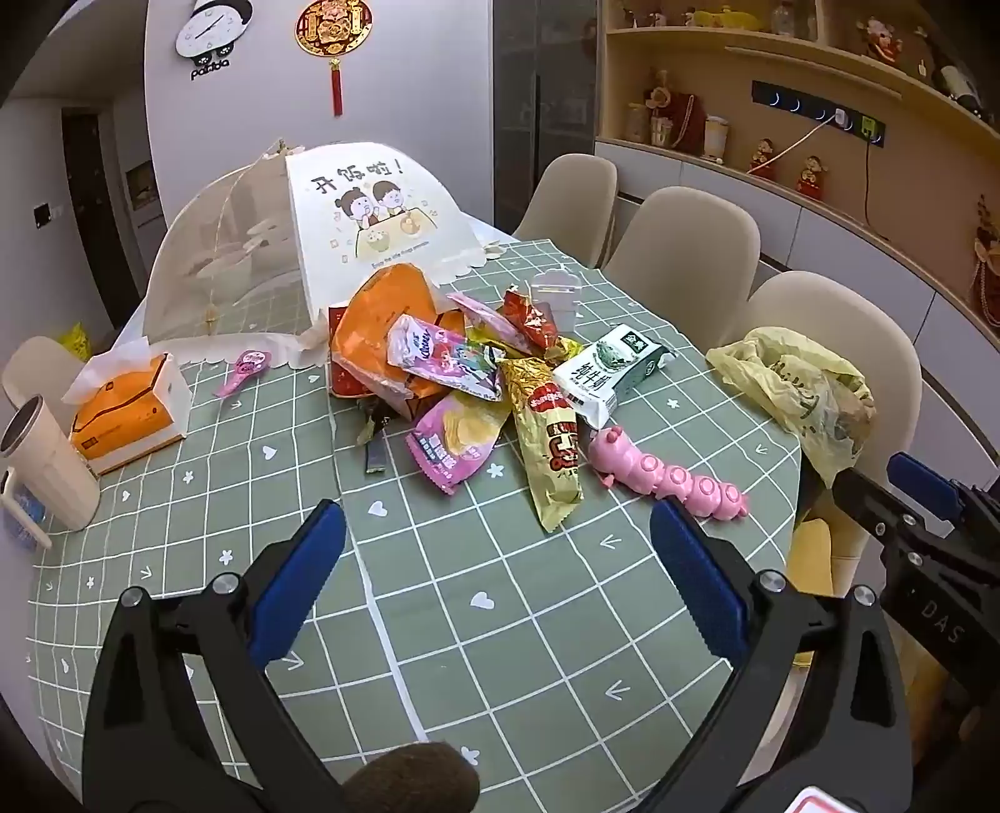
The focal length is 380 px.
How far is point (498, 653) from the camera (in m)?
0.200
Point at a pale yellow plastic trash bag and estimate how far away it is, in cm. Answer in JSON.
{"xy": [810, 391], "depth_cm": 31.5}
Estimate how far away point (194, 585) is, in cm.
20.6
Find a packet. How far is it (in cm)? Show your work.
Position in the image: (543, 416)
Opposite edges: (520, 447), (577, 433)
Size in the image = sqrt((577 - 520)^2 + (447 - 433)^2) = 59 px
Actual size ≈ 4.6 cm
Depth = focal length * actual size / size in the image = 380 * 4.6 / 59 = 29.6 cm
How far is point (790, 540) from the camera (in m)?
0.240
